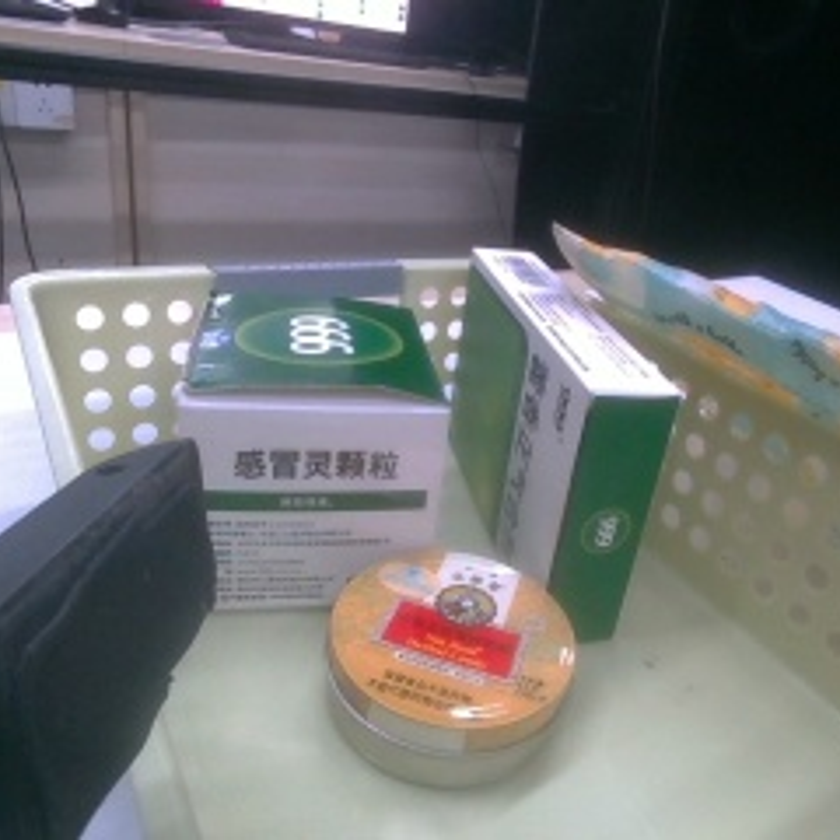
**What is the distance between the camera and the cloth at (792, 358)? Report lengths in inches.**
That's 8.5 inches.

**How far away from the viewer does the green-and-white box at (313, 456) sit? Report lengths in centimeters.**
22.0 centimeters.

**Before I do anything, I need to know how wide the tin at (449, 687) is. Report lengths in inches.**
Just about 2.6 inches.

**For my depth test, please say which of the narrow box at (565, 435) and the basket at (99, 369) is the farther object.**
Probably the basket.

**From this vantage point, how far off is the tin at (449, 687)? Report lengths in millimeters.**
I'd estimate 196 millimeters.

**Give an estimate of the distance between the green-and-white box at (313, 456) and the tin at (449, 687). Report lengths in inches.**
It comes to 3.0 inches.

